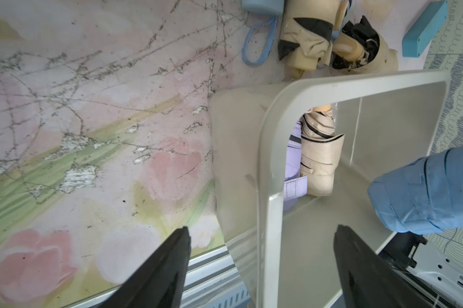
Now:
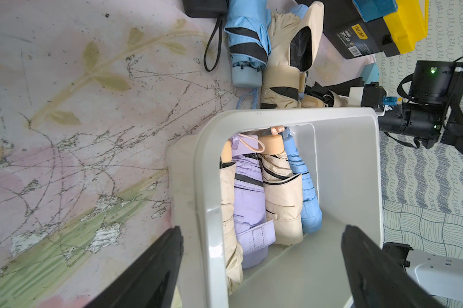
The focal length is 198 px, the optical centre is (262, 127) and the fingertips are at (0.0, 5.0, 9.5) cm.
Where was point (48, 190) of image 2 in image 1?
out of view
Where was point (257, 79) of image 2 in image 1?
[277, 2]
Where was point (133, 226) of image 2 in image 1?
[111, 170]
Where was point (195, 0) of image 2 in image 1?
out of view
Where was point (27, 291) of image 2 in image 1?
out of view
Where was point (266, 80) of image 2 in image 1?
[290, 6]
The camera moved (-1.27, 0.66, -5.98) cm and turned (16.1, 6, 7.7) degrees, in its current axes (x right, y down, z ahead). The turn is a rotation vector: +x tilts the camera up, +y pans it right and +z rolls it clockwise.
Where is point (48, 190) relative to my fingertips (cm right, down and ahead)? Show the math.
Same point in image 1: out of view, so can't triangulate
Depth ≈ 17.0 cm
Right of the camera ≈ -18.4 cm
Down from the camera ≈ 5.1 cm
Offset = (right, down, depth) - fingertips = (-18.4, 5.1, 17.0) - (0.0, 5.0, 9.5) = (-18.4, 0.1, 7.5) cm
Between the fingers? no
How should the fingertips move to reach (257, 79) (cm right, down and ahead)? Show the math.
Same point in image 1: (277, 2)
Lens distortion: small, but non-square pixels can throw off triangulation
Depth ≈ 29.0 cm
Right of the camera ≈ -0.8 cm
Down from the camera ≈ -6.6 cm
Offset = (right, down, depth) - fingertips = (-0.8, -6.6, 29.0) - (0.0, 5.0, 9.5) = (-0.8, -11.6, 19.5) cm
Between the fingers? no
